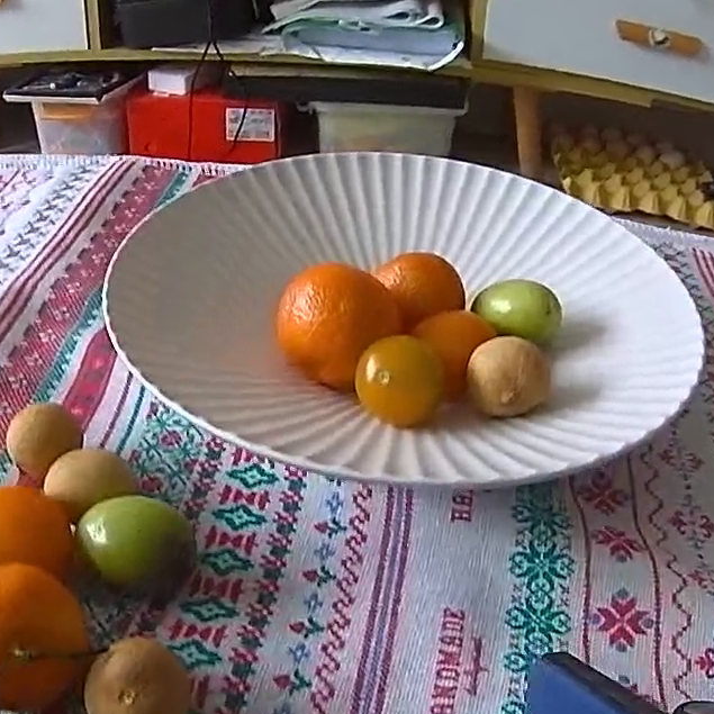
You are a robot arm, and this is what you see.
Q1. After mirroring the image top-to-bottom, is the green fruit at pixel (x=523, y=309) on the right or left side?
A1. right

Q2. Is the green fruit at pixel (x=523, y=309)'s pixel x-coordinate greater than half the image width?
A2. yes

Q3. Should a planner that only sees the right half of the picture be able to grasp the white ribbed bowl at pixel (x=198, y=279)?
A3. no

